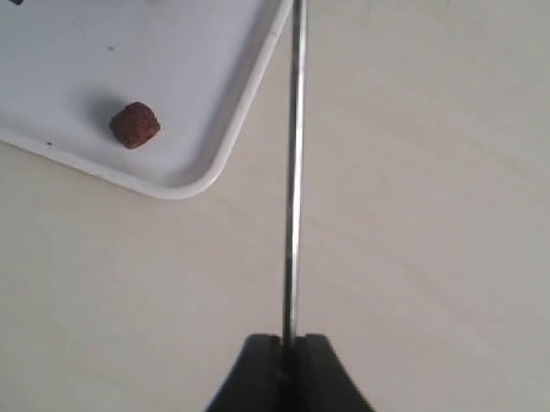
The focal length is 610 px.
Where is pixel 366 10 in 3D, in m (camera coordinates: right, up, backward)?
(0.055, 0.117, -0.368)

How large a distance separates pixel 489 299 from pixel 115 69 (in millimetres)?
249

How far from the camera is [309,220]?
0.34 metres

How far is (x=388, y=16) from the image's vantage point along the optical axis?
0.37 m

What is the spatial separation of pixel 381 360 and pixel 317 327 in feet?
0.12

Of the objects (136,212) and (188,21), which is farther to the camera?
(188,21)

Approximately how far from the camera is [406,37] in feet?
1.20

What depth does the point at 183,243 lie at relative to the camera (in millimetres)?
341

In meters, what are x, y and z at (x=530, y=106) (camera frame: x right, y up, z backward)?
(0.148, 0.057, -0.354)

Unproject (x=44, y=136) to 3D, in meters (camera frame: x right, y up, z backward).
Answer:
(-0.131, 0.040, -0.354)

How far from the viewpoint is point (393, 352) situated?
0.33 meters

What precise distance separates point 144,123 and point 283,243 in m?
0.10

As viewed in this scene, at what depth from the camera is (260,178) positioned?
13.70 inches

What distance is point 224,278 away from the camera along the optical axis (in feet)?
1.10

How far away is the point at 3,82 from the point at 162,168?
0.350 feet

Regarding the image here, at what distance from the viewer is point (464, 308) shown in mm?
332

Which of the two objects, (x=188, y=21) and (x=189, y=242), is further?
(x=188, y=21)

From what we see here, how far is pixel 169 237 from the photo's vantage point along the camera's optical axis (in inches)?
13.47

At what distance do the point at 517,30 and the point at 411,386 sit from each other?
0.707ft

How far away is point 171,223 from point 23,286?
0.283 feet
